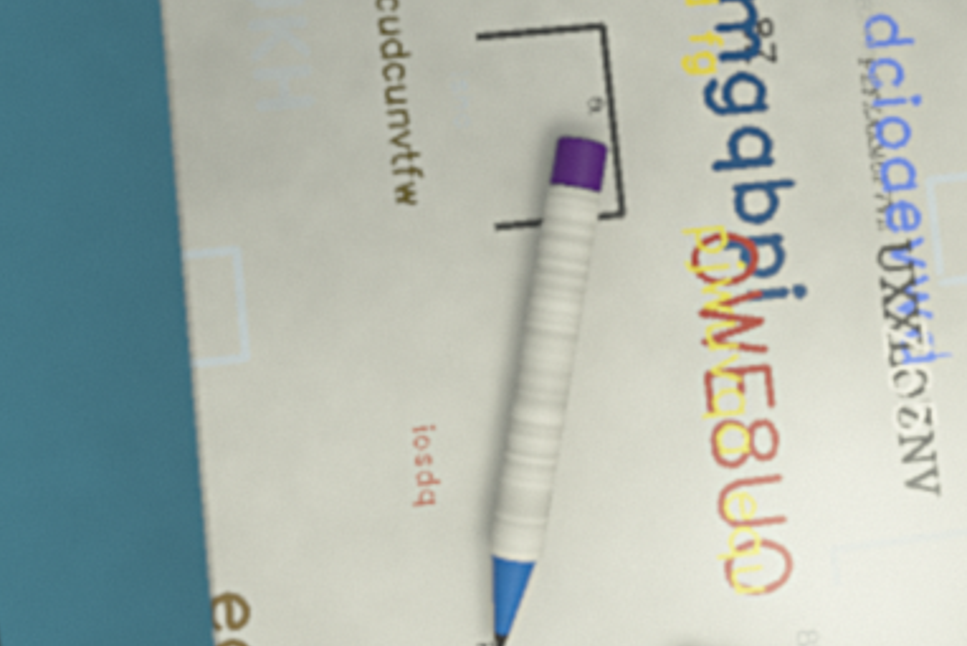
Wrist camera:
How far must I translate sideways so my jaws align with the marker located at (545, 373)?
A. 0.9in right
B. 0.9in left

B

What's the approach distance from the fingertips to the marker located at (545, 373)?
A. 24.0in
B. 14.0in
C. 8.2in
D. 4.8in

C

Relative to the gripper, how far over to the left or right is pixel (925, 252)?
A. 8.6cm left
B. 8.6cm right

B

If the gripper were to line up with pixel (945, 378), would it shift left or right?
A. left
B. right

B

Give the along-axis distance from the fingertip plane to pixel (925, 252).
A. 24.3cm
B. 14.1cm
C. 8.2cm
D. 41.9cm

A

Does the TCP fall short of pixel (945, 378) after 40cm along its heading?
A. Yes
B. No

B

